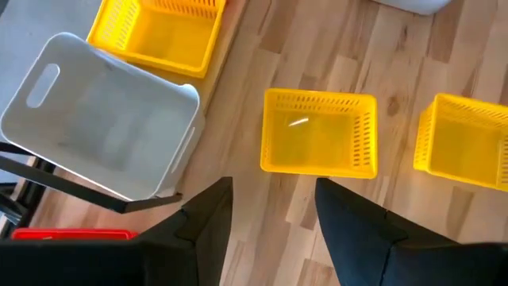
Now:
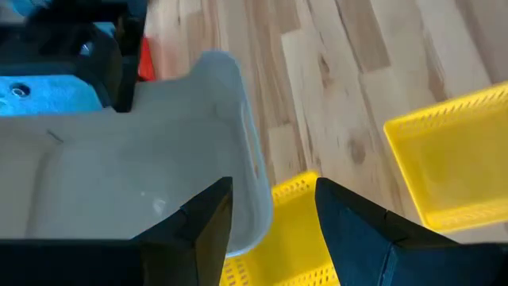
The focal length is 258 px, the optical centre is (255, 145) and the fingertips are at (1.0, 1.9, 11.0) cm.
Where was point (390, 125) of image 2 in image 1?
[440, 97]
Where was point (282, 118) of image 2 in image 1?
[353, 53]
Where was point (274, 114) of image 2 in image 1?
[348, 45]
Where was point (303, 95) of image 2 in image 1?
[378, 45]
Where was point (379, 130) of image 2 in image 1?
[415, 102]
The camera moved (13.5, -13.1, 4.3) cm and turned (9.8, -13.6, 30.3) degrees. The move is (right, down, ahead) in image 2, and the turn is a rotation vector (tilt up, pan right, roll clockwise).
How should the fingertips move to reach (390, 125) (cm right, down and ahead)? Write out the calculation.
In image 1: (440, 97)
Lens distortion: small
With the camera's turn undone = (440, 97) rotated by (-9.8, 13.6, -30.3) degrees = (486, 18)
Disparity in y = 18 - 125 = -107 px
Pixels from centre = 18 - 145 = -127 px
Depth = (focal length · move down - pixels from centre · move ahead) / disparity = (258 · (-13.1) - (-127) · 4.3) / (-107) = (-3379.8 - (-546.1)) / (-107) = -2833.7 / (-107) = 26.5 cm
Right of the camera = (x - centre x) · depth / focal length = (390 - 255) · 26.5 / 258 = 13.9 cm
Down from the camera = (y - centre y) · depth / focal length = (125 - 145) · 26.5 / 258 = -2.1 cm
From the fingertips = (right, down, depth) - fingertips = (13.9, -2.1, 26.5) - (1.0, 1.9, 11.0) = (12.9, -4.0, 15.5) cm
Between the fingers? no
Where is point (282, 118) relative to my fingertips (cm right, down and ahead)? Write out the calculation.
In image 1: (353, 53)
Lens distortion: small
With the camera's turn undone = (353, 53) rotated by (-9.8, 13.6, -30.3) degrees = (365, 39)
Disparity in x = 365 - 282 = 83 px
Pixels from centre = 365 - 255 = 110 px
Depth = (focal length · move right - pixels from centre · move ahead) / disparity = (258 · 13.5 - 110 · 4.3) / 83 = (3483 - 473) / 83 = 3010 / 83 = 36.3 cm
Right of the camera = (x - centre x) · depth / focal length = (282 - 255) · 36.3 / 258 = 3.8 cm
Down from the camera = (y - centre y) · depth / focal length = (118 - 145) · 36.3 / 258 = -3.8 cm
From the fingertips = (right, down, depth) - fingertips = (3.8, -3.8, 36.3) - (1.0, 1.9, 11.0) = (2.8, -5.7, 25.3) cm
Between the fingers? no
